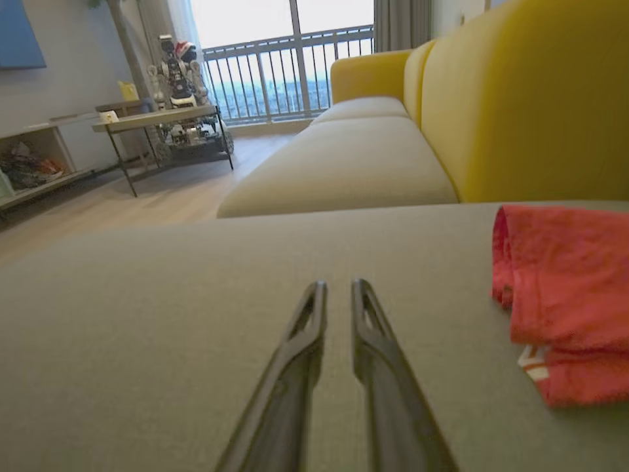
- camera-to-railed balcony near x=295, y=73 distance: 13 ft
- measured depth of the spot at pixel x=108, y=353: 1 ft
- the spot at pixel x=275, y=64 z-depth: 13 ft
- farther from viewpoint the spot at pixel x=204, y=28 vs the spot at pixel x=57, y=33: The spot at pixel x=204, y=28
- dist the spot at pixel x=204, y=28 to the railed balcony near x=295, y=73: 4 ft
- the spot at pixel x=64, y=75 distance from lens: 9 ft
